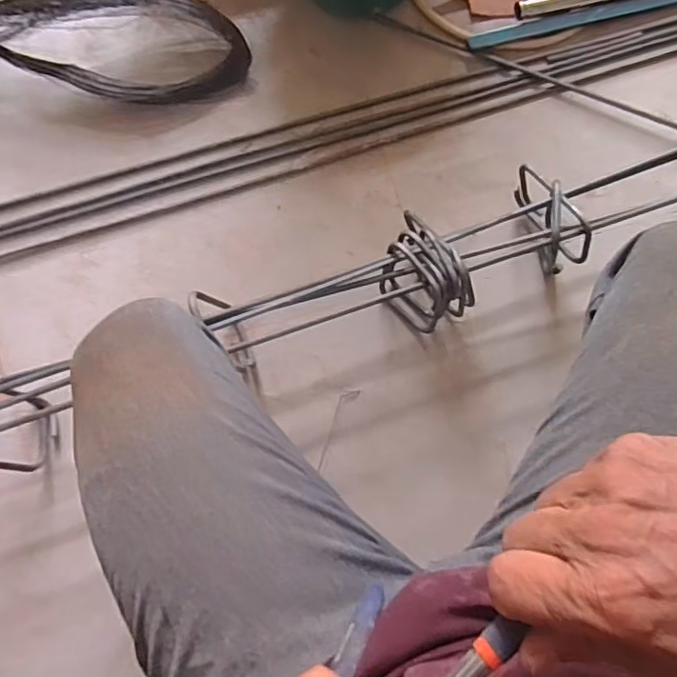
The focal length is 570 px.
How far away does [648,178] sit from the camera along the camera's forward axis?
0.721m

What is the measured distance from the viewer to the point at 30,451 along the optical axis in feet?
2.367

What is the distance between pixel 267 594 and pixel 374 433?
1.008 ft

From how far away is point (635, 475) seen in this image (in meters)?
0.224

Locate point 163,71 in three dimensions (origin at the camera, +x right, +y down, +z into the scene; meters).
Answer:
(-0.231, -0.359, 0.759)

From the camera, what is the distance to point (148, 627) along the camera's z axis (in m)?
0.423

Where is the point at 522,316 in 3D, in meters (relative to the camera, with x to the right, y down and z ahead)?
(0.233, -0.030, 0.703)

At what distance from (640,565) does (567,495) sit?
4.2 cm

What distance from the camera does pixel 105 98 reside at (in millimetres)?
762

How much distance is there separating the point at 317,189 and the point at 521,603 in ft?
1.996

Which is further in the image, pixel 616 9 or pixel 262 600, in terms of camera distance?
pixel 616 9

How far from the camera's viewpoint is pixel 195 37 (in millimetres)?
765

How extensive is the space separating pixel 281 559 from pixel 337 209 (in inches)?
17.81

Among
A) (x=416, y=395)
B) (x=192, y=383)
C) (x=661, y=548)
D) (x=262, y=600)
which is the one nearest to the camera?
(x=661, y=548)

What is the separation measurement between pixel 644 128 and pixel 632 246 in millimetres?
310

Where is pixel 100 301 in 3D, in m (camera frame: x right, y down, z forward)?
(-0.286, -0.050, 0.726)

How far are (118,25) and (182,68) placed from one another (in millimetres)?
109

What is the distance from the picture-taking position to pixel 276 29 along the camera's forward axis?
759 mm

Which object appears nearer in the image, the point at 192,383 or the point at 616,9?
the point at 192,383

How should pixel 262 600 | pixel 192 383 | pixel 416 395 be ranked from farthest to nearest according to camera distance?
pixel 416 395, pixel 192 383, pixel 262 600

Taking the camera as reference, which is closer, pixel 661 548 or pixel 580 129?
pixel 661 548

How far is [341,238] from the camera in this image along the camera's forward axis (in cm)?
73.2

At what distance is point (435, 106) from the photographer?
28.91 inches
